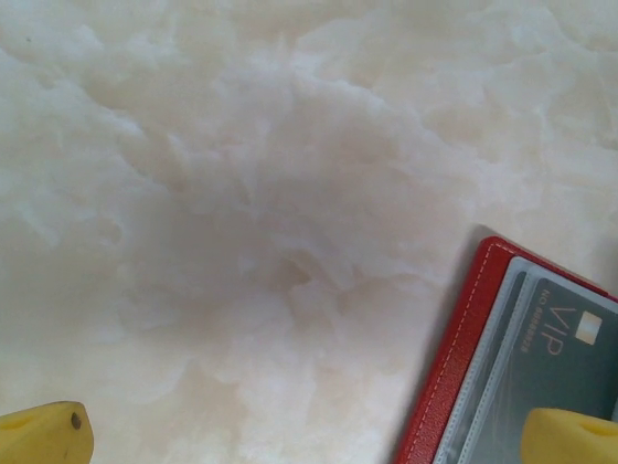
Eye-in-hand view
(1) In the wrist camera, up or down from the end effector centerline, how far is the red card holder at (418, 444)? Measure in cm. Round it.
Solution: 6 down
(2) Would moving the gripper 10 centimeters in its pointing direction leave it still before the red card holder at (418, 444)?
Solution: No.
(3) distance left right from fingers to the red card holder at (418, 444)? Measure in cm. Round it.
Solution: 4 to the right
